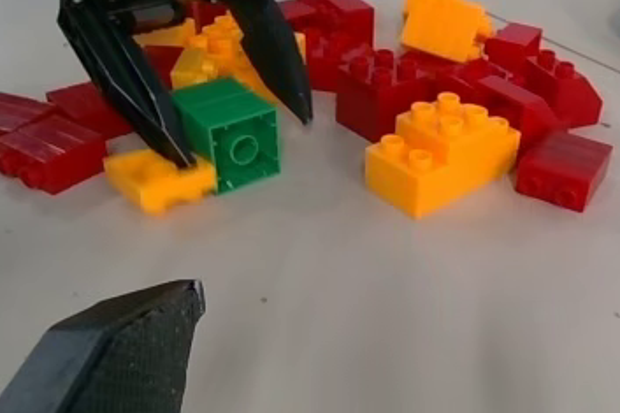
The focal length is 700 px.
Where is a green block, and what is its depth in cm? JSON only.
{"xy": [229, 122], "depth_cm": 26.4}
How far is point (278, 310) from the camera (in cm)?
23.0
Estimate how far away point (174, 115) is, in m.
0.268
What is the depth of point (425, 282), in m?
0.246
